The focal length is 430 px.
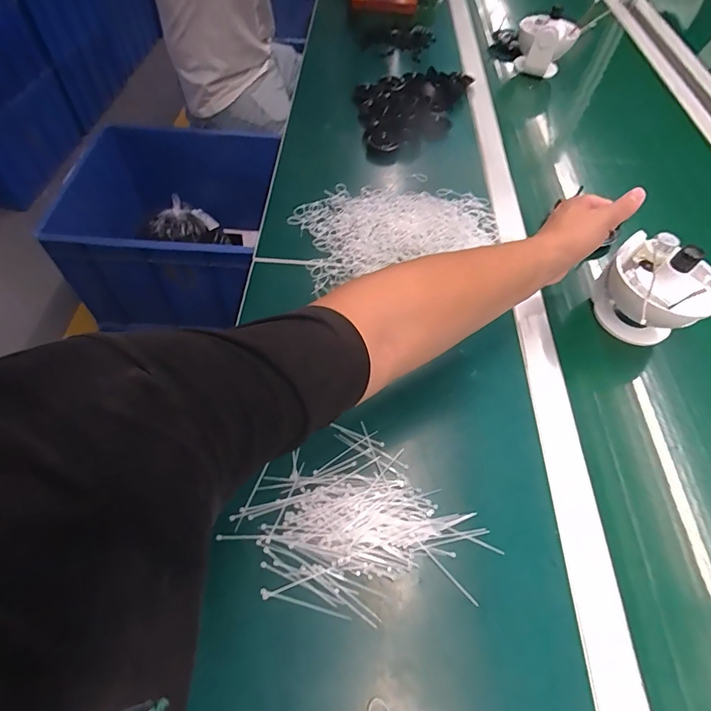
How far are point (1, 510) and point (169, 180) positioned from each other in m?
1.19

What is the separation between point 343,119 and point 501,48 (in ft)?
1.71

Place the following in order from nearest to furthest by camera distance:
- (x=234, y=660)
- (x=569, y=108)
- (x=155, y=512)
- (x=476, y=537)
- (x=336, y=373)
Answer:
1. (x=155, y=512)
2. (x=336, y=373)
3. (x=234, y=660)
4. (x=476, y=537)
5. (x=569, y=108)

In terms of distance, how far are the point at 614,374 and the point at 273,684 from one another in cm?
48.1

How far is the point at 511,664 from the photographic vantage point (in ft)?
1.16

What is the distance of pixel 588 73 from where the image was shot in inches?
53.83

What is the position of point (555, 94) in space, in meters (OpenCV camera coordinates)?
(0.648, -0.847, 1.422)

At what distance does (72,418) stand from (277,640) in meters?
0.28

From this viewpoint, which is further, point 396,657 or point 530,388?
point 530,388

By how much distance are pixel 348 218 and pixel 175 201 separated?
0.77 meters

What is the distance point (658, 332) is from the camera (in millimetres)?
551

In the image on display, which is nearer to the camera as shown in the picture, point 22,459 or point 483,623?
point 22,459

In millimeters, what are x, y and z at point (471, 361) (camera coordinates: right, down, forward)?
(138, 7, 520)

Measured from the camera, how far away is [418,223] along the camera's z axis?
619 millimetres

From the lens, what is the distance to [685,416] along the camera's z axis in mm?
498

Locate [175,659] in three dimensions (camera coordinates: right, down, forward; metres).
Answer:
(-0.097, 0.163, 0.229)

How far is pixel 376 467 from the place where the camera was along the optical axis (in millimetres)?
437

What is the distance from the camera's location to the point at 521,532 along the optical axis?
1.347 feet

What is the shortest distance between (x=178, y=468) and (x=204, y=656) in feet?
0.80

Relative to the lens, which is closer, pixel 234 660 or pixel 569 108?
pixel 234 660

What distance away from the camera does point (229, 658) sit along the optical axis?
1.124 ft

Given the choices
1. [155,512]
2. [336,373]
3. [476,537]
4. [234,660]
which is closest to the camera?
[155,512]

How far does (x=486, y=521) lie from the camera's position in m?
0.41
